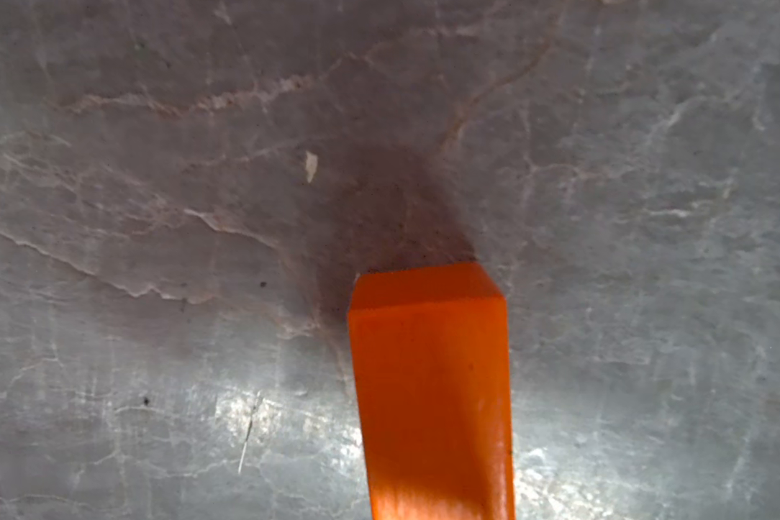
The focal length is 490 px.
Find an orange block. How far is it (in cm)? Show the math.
Position in the image: (427, 317)
Edges: (363, 433), (509, 416)
Size in the image = √((509 − 363)² + (433 − 416)²) = 147 px
Actual size ≈ 2.9 cm
Distance = focal length × actual size ÷ size in the image = 490 × 2.9 ÷ 147 = 9.7 cm
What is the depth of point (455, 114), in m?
0.108
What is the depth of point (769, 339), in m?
0.115
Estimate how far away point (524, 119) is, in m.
0.107
